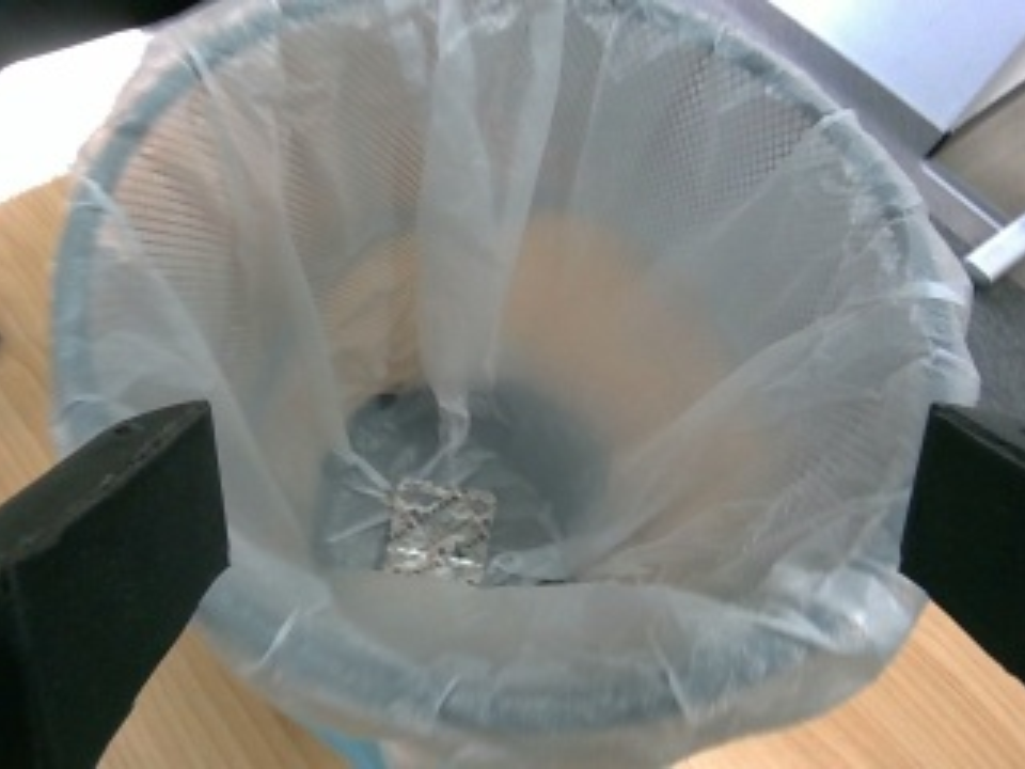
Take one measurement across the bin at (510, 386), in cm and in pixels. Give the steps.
Actual size ≈ 21.6 cm
Edge pixels: (56, 384), (978, 384)
Apparent size = 978 - 56 = 922 px
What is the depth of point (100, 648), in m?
0.065
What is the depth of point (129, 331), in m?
0.171
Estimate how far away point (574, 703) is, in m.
0.131
